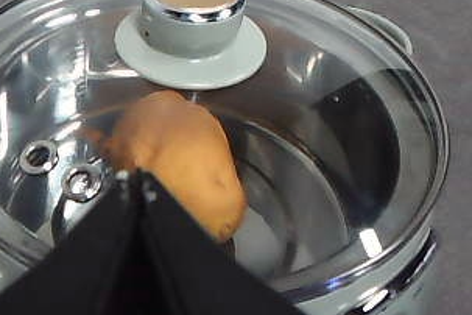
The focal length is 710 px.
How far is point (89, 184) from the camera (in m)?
0.27
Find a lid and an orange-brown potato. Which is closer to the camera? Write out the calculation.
Lid: at (323, 106), depth ≈ 40.6 cm
Orange-brown potato: at (167, 134), depth ≈ 36.2 cm
Depths: 36.2 < 40.6
Answer: orange-brown potato
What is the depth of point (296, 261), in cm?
39.7
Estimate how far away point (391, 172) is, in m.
0.34
